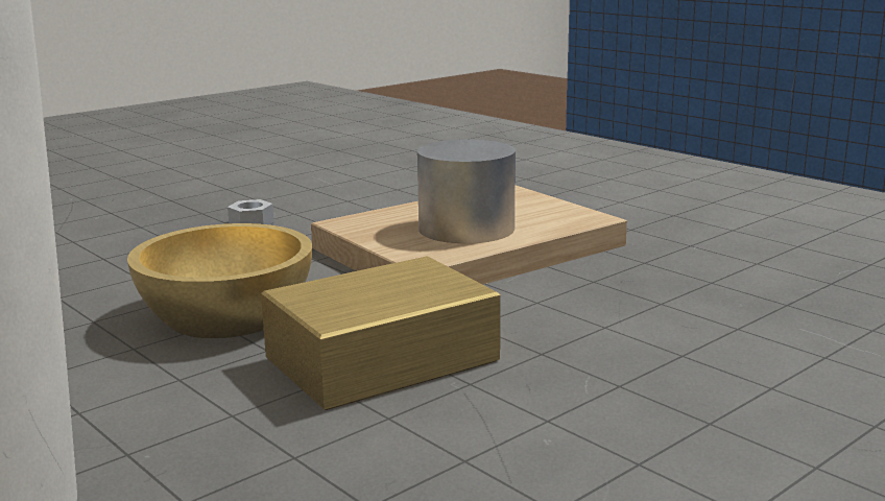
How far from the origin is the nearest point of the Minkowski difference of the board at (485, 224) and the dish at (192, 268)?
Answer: 2.8 cm
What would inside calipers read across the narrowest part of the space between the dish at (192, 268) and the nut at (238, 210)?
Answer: 6.5 cm
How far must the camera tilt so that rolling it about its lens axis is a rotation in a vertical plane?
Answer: 19°
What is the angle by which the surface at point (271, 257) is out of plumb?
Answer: 21°
